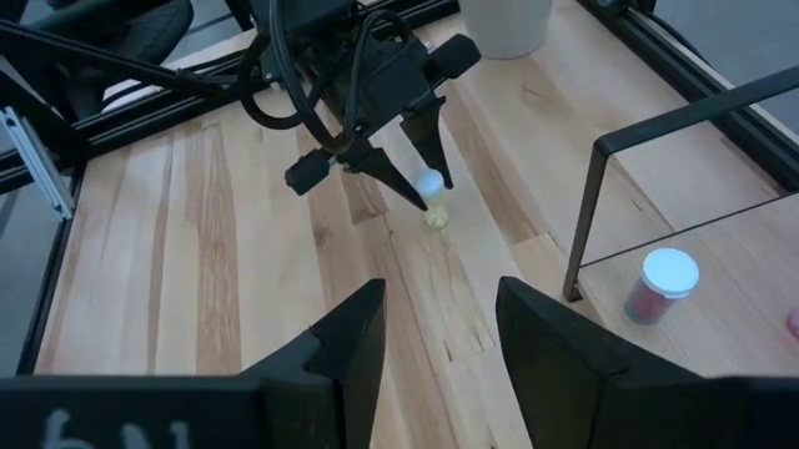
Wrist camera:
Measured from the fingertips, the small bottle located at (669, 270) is 0.17 metres away.
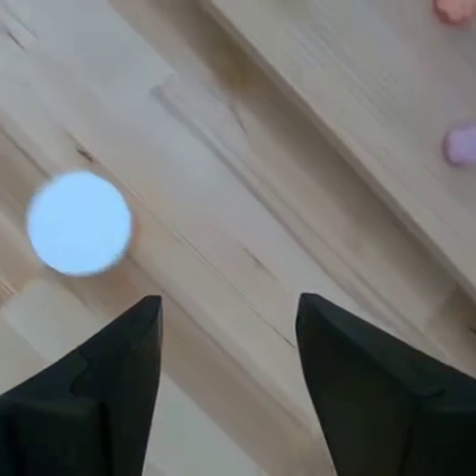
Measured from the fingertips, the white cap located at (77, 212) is 0.10 metres away.
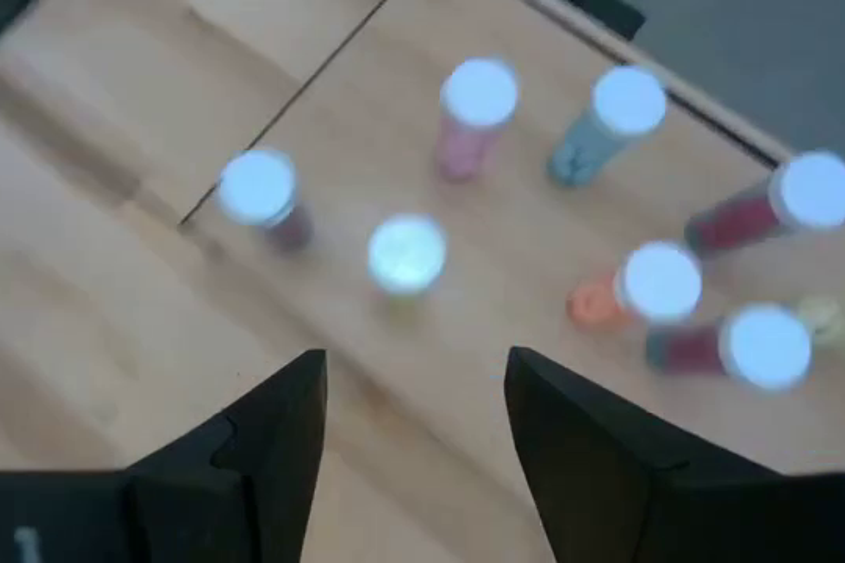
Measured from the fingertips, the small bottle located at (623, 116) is 0.13 metres away.
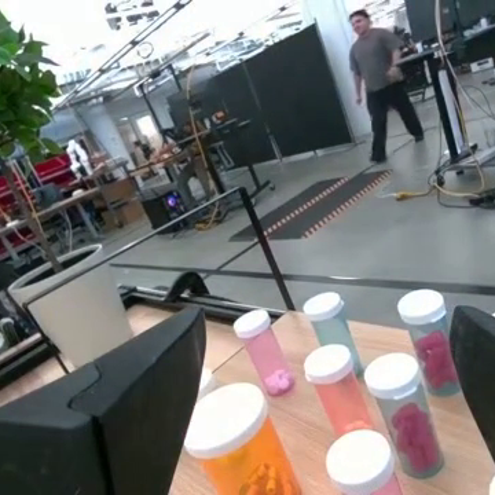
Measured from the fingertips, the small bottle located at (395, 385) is 0.12 metres away.
